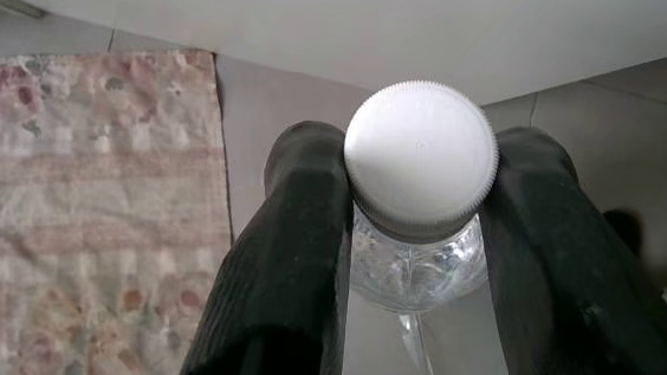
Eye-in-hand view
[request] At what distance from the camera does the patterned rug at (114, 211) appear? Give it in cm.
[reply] That's 63.6 cm.
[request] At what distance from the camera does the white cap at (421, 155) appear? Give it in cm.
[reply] That's 8.1 cm.
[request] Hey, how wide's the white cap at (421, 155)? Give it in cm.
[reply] Close to 2.9 cm.
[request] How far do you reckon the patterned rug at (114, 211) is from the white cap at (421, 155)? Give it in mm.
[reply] Roughly 671 mm in a straight line.
